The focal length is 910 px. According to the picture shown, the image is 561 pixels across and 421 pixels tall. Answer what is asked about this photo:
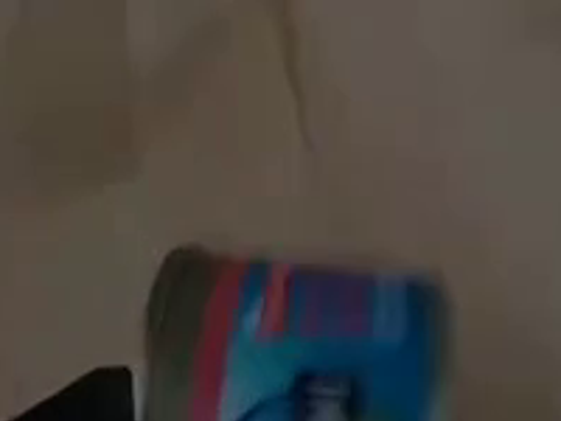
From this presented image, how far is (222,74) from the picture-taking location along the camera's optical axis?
27.9 cm

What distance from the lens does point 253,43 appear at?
0.934ft

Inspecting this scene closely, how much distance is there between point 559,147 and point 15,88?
165 mm

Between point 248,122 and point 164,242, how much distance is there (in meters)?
0.05

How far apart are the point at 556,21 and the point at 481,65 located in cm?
2.9

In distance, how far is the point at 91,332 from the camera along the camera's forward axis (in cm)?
23.0

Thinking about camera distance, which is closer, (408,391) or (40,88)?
(408,391)

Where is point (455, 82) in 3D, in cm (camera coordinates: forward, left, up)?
(26.4, -5.1, 3.7)

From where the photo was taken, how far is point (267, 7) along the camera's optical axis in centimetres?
29.4

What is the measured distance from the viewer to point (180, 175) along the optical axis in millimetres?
258

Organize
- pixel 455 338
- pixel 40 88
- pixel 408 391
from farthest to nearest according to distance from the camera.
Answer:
pixel 40 88 > pixel 455 338 > pixel 408 391

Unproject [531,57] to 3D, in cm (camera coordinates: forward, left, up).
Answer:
(26.6, -7.3, 4.4)

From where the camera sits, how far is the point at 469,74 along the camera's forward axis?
0.27m

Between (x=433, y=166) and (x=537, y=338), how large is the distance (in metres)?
0.06

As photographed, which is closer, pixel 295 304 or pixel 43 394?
pixel 295 304

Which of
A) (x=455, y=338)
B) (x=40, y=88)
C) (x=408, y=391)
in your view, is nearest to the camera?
(x=408, y=391)

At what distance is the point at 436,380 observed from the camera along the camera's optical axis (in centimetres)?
13.2

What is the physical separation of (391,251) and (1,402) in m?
0.10

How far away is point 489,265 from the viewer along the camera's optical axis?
0.23 m

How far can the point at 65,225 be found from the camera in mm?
252

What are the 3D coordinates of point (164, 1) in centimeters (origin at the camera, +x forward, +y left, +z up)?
(30.2, 3.8, 6.8)

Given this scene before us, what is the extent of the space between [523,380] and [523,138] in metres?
0.07

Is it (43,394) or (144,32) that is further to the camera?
(144,32)
